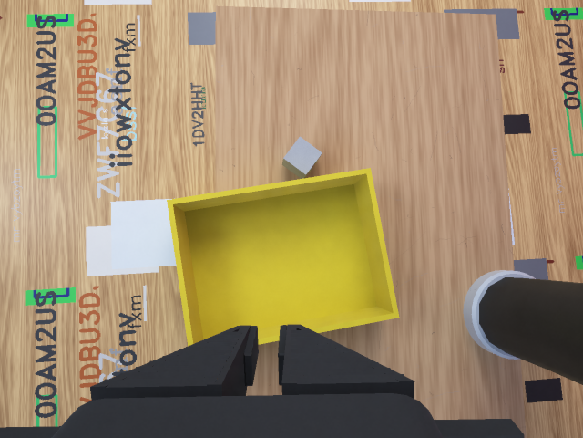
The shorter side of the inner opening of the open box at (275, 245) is 13.0cm.
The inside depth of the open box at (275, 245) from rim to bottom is 5.2cm.
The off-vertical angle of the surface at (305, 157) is 90 deg.
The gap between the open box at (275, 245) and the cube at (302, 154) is 0.9cm.
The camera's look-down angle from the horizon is 83 deg.
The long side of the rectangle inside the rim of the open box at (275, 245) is 18.0cm.
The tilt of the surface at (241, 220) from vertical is 90 deg.
